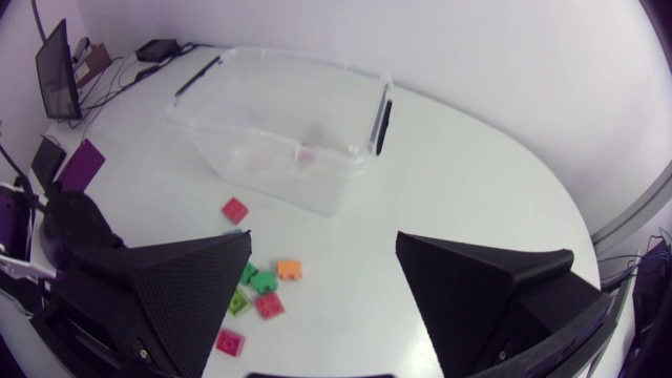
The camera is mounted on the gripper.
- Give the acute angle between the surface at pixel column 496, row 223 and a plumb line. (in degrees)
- about 90 degrees
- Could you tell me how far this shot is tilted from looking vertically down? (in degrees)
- about 31 degrees
